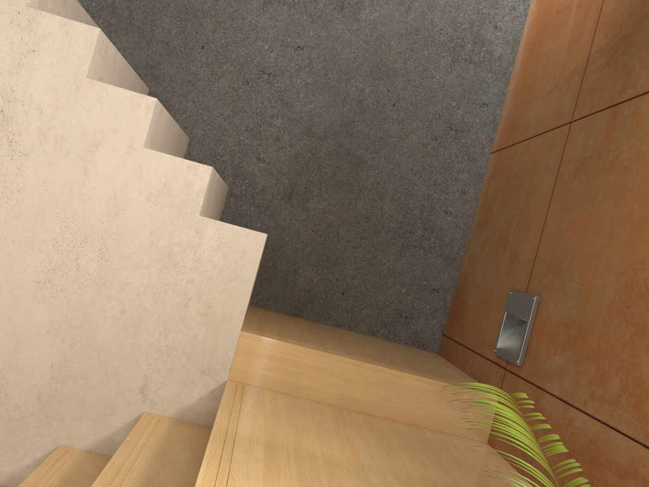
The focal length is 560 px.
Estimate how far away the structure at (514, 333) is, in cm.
212.2
